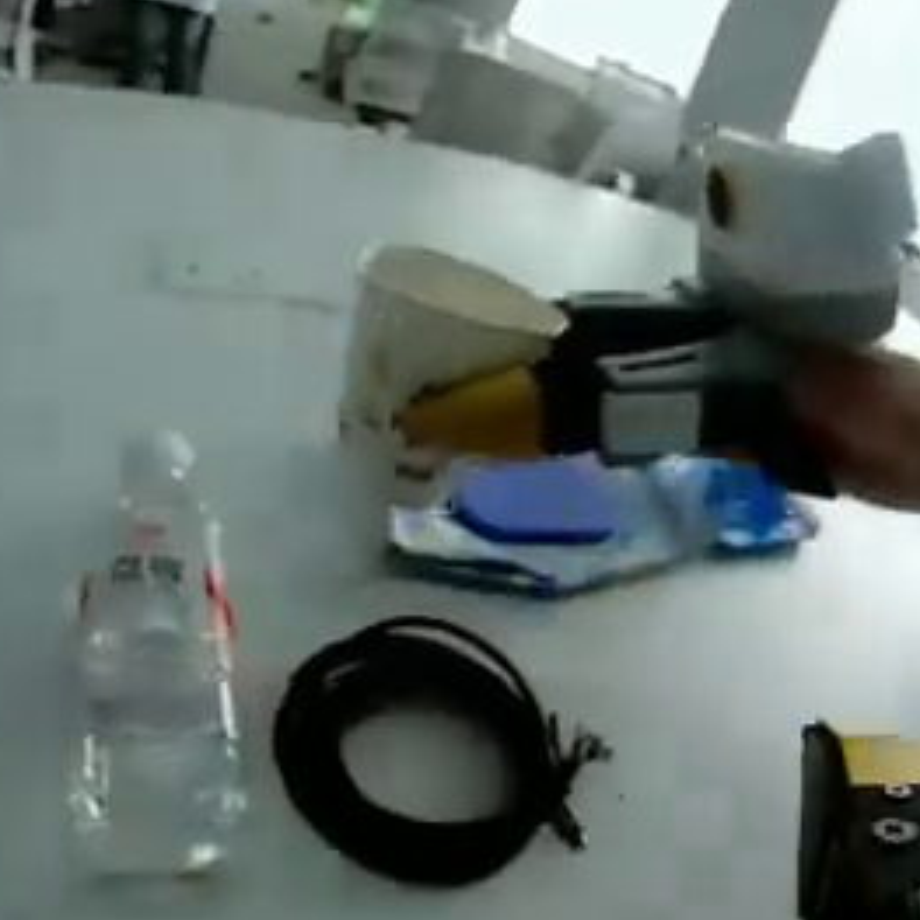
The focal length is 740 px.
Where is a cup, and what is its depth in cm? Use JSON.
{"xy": [442, 316], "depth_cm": 23.4}
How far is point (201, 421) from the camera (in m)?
0.395
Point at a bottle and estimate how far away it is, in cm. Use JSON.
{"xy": [162, 575], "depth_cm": 23.3}
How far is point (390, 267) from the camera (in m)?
0.270
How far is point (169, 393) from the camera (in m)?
0.406
